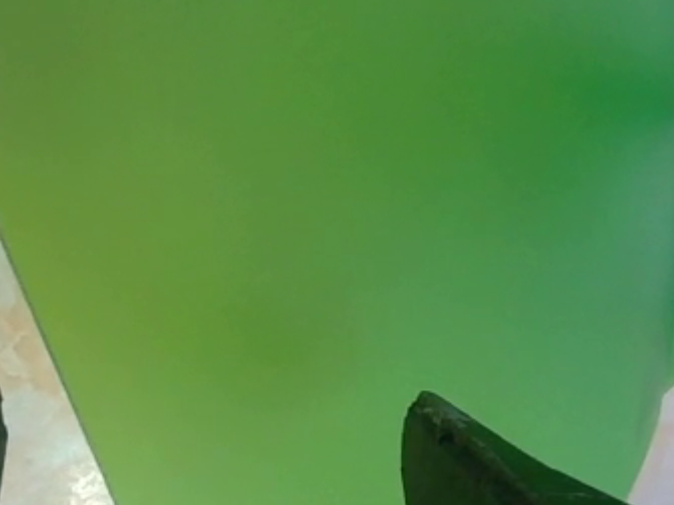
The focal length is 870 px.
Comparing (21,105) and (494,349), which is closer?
(21,105)

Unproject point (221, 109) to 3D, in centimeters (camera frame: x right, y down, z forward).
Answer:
(-2.8, -3.4, 20.9)

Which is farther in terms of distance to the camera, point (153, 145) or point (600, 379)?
point (600, 379)

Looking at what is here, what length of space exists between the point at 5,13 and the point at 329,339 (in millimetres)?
135

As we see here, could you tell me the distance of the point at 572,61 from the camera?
259mm

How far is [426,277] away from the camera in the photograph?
27.1cm

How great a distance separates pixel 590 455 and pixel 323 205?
0.191 meters

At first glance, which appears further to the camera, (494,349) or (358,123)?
(494,349)

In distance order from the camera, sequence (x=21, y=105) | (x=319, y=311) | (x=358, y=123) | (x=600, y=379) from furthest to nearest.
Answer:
(x=600, y=379)
(x=319, y=311)
(x=358, y=123)
(x=21, y=105)

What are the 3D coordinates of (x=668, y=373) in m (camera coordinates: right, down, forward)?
(0.131, 0.050, 0.371)

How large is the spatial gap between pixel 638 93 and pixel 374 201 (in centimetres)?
9.2

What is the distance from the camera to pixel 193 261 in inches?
8.92

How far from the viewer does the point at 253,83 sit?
0.690 feet

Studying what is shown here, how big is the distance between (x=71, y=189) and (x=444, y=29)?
0.103m

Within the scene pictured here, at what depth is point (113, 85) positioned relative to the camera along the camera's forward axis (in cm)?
19.3

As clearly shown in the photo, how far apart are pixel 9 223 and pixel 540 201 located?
0.533 ft

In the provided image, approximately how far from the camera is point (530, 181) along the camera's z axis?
0.897 ft

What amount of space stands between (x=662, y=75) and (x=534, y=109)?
4.8 centimetres

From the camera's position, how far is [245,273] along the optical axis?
0.237 m

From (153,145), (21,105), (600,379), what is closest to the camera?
(21,105)

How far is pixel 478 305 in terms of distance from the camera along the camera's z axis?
0.288 m

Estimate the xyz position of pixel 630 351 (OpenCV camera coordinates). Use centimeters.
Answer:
(10.9, 3.8, 34.7)

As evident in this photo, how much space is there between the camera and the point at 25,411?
0.730 ft
